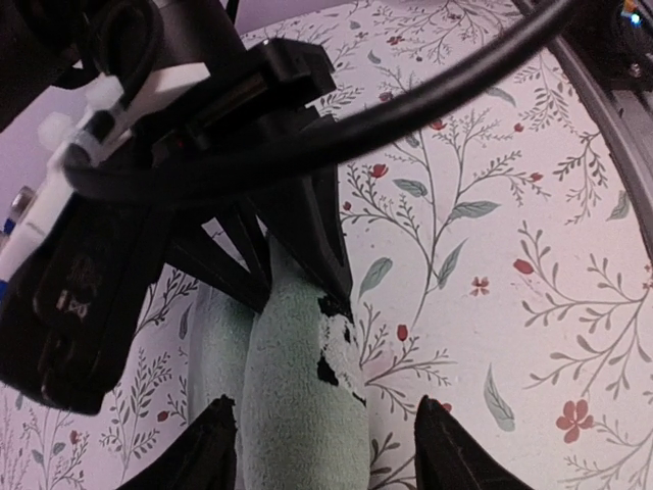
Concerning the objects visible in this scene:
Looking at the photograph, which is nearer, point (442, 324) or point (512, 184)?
point (442, 324)

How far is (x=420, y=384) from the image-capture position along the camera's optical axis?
14.6 centimetres

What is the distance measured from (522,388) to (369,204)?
0.133 m

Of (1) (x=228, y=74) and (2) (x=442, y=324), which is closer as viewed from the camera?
(1) (x=228, y=74)

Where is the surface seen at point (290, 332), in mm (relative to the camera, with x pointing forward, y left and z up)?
(127, 12, -34)

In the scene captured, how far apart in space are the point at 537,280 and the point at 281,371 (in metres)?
0.128

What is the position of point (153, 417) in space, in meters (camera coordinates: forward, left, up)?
(0.179, 0.105, -0.110)

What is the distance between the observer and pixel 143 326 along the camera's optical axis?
0.219m

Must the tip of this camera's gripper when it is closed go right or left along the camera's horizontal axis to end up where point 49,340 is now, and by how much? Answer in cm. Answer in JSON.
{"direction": "left", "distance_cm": 4.3}

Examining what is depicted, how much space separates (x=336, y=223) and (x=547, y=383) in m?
0.121

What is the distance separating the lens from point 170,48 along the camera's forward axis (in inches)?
3.70

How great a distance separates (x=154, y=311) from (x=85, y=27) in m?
0.185

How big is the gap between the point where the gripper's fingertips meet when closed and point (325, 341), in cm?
3.5

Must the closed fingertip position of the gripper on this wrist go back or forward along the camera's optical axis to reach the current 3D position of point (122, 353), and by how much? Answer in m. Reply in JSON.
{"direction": "back", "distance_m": 0.040}

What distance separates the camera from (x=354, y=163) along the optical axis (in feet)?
0.756

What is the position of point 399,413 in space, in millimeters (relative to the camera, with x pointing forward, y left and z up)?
(142, -34, -79)

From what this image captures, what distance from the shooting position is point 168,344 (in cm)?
20.4

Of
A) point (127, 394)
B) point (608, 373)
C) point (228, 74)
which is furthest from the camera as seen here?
point (127, 394)

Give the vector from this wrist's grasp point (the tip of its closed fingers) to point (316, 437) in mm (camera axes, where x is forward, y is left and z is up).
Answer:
(11, 3, -15)

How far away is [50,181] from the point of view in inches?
1.88

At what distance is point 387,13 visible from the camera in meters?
0.344

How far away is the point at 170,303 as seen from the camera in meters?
0.221

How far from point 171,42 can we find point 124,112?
5.1 cm

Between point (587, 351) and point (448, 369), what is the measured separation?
0.068m

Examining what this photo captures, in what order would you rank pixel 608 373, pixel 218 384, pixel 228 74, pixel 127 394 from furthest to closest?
pixel 127 394
pixel 218 384
pixel 608 373
pixel 228 74

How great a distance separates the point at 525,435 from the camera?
0.382 ft

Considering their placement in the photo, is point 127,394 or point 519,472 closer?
point 519,472
